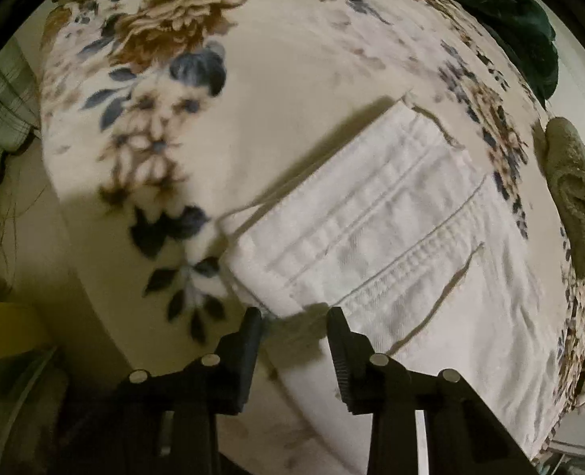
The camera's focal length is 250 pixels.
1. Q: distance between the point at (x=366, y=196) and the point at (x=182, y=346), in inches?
5.5 inches
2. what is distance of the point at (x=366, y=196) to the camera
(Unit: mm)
135 millimeters
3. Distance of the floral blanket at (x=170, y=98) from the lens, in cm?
13.4 centimeters
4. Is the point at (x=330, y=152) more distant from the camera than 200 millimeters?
nope
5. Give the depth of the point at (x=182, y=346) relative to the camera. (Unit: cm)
12.4 centimeters
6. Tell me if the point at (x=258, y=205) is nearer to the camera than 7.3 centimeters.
nope
